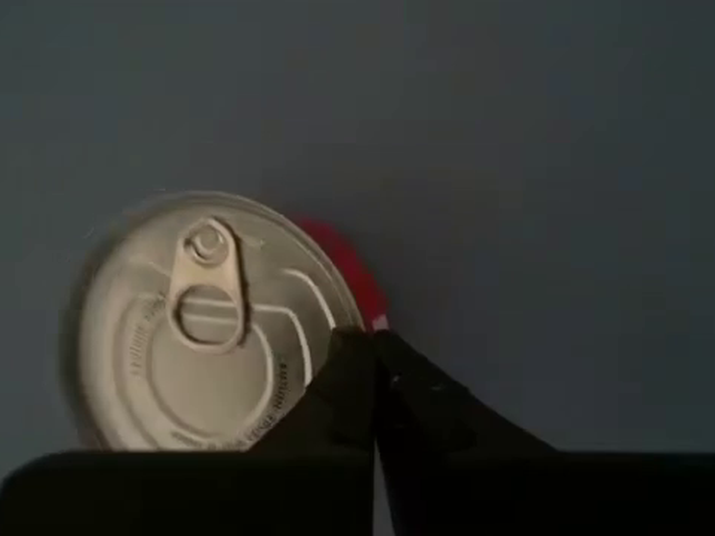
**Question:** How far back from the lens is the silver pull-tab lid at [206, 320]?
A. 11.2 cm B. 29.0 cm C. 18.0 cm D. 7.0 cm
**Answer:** A

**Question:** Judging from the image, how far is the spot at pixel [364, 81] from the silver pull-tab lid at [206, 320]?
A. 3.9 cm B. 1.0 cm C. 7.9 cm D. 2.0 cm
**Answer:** C

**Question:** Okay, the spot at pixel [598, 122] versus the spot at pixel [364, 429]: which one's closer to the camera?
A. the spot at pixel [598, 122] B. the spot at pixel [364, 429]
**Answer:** B

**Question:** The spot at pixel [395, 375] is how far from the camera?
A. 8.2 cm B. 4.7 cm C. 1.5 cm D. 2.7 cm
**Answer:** A

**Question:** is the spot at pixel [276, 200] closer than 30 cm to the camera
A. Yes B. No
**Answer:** A

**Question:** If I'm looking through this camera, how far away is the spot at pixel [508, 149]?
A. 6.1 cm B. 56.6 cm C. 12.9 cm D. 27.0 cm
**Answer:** C

